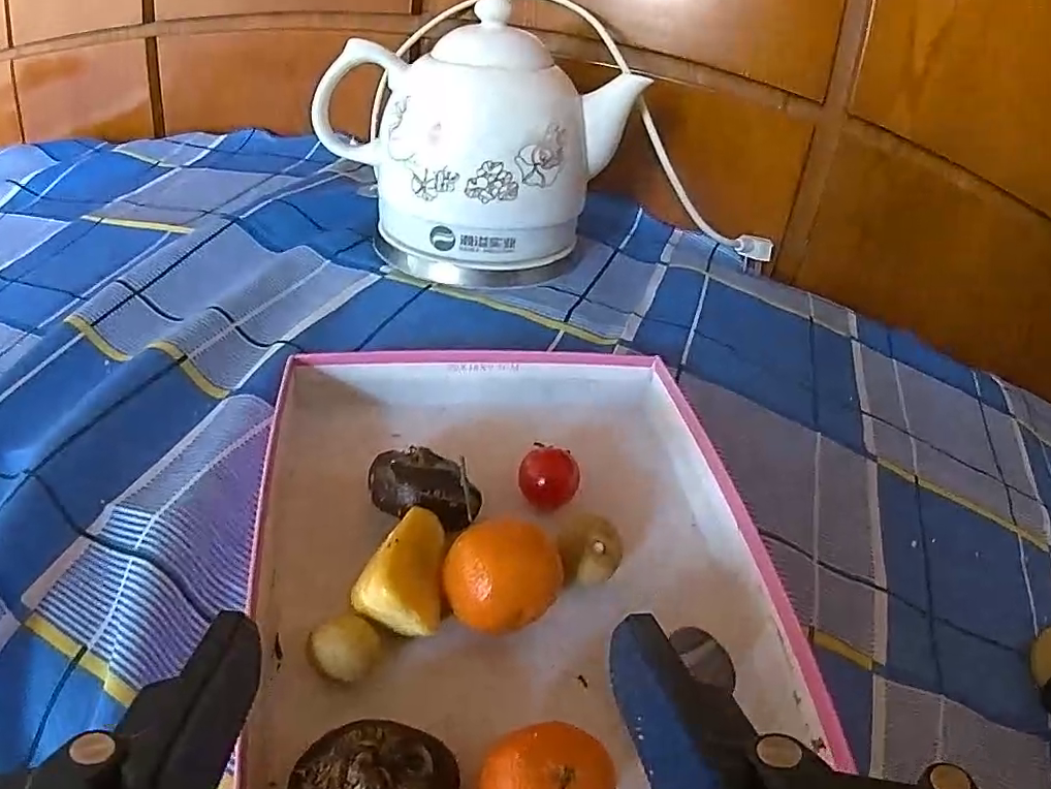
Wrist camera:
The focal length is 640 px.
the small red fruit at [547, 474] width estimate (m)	0.027
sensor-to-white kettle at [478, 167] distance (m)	0.361
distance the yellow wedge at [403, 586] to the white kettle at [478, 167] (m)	0.273
